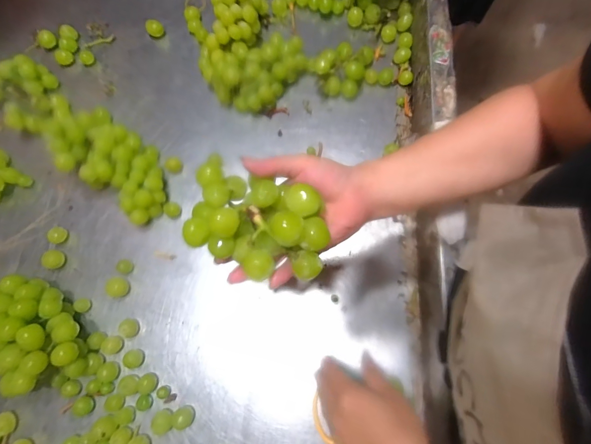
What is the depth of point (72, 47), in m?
0.589
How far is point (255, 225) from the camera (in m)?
0.252
